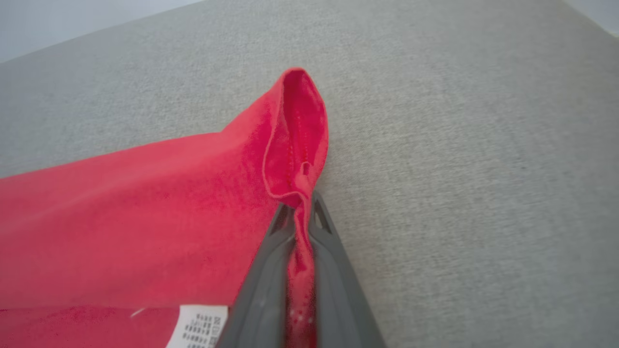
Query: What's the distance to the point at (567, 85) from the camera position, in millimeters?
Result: I'd say 142 millimeters.
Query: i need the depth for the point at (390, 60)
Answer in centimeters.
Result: About 17 centimeters.
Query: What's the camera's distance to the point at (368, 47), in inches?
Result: Close to 7 inches.
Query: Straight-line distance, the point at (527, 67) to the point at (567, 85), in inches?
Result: Around 1 inch, point to point.
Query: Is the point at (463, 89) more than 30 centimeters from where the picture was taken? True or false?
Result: false
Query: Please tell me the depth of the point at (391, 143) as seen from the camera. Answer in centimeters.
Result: Roughly 13 centimeters from the viewpoint.
